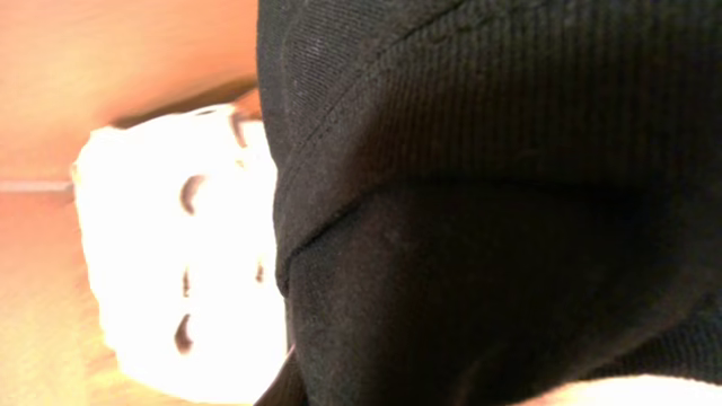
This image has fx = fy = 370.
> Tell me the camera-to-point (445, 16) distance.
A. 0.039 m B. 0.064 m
B.
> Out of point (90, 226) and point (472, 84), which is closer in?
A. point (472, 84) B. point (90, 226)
A.
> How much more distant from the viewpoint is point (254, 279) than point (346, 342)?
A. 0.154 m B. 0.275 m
B.
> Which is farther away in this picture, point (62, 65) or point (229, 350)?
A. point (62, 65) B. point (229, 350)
B.
